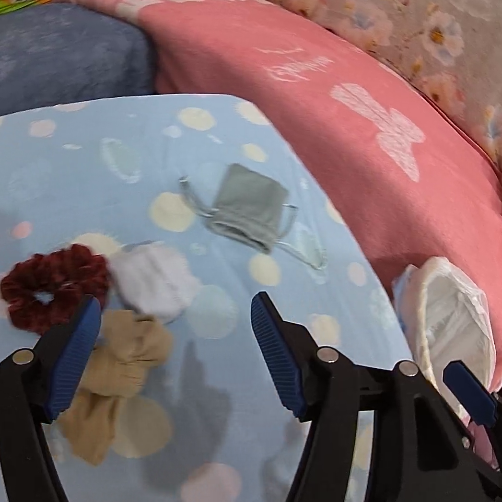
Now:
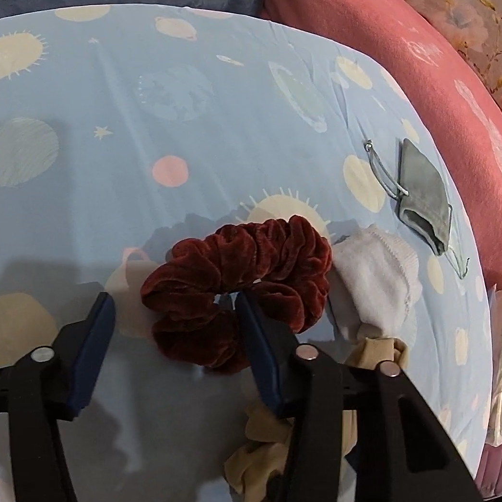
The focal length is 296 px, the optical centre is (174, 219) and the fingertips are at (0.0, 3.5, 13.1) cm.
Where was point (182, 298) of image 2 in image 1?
[12, 292]
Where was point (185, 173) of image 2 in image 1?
[30, 230]
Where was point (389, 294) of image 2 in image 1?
[148, 285]
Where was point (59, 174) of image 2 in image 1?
out of view
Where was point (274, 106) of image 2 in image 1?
[97, 173]
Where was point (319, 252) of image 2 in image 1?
[89, 263]
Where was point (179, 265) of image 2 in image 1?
[10, 276]
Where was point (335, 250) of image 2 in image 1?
[111, 261]
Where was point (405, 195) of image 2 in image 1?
[216, 211]
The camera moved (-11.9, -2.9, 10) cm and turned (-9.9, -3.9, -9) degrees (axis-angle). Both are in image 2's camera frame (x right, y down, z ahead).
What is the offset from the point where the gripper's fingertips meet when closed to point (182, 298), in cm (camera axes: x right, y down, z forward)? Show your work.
In image 1: (12, 292)
Lens distortion: too large to triangulate
Depth ≈ 10.9 cm
Right of the camera = (x - centre x) * depth / focal length = (182 - 174) * 10.9 / 296 = 0.3 cm
Down from the camera = (y - centre y) * depth / focal length = (298 - 219) * 10.9 / 296 = 2.9 cm
From the fingertips = (right, down, depth) - fingertips = (0.3, 2.9, 10.9) - (0.0, 3.5, 13.1) = (0.3, -0.6, -2.2) cm
Between the fingers? maybe
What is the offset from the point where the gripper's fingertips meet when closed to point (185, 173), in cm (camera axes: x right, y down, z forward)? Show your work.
In image 1: (30, 230)
Lens distortion: too large to triangulate
Depth ≈ 15.6 cm
Right of the camera = (x - centre x) * depth / focal length = (185 - 174) * 15.6 / 296 = 0.6 cm
Down from the camera = (y - centre y) * depth / focal length = (173 - 219) * 15.6 / 296 = -2.4 cm
From the fingertips = (right, down, depth) - fingertips = (0.6, -2.4, 15.6) - (0.0, 3.5, 13.1) = (0.6, -5.9, 2.5) cm
Between the fingers? no
